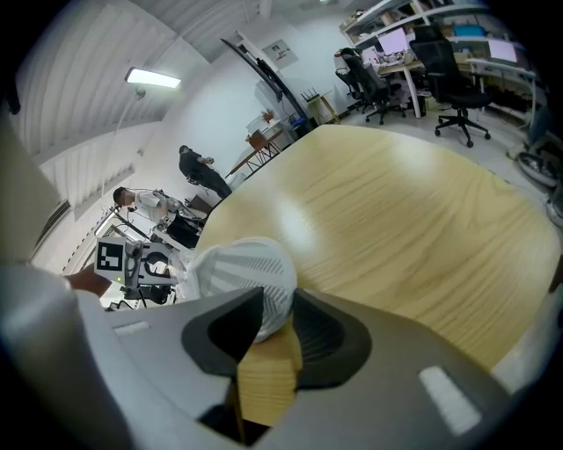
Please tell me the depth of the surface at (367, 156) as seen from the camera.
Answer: roughly 6.9 inches
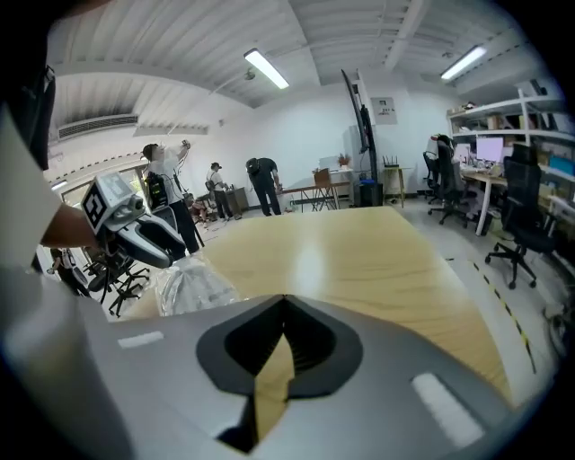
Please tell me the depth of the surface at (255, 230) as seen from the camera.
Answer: roughly 17.9 inches
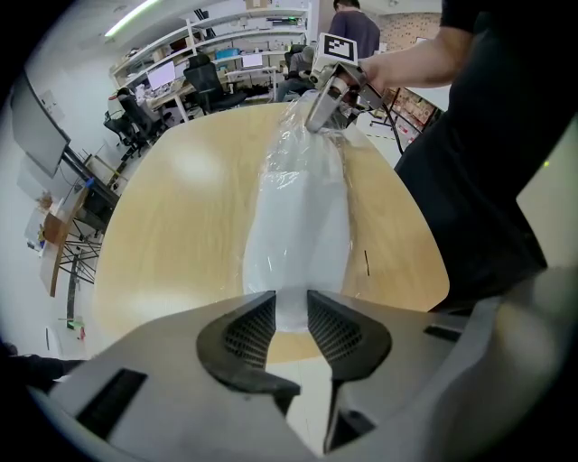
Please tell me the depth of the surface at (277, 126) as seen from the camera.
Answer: roughly 11.0 inches
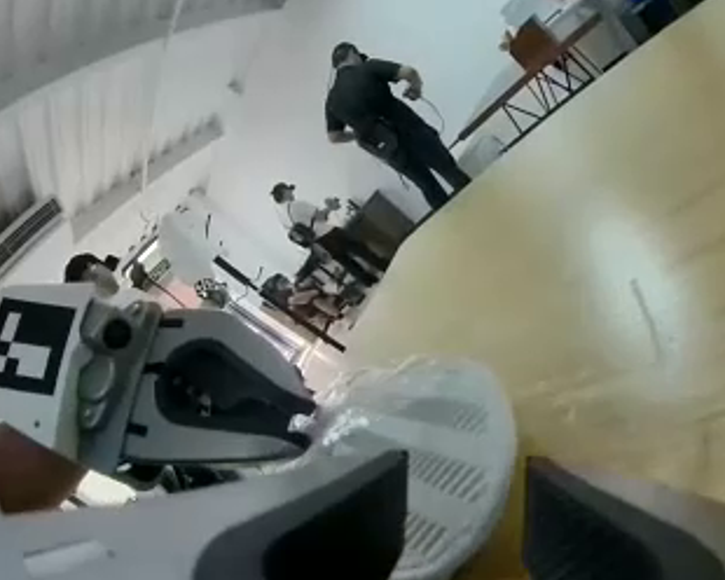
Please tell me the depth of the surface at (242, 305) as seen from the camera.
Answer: roughly 217.3 inches
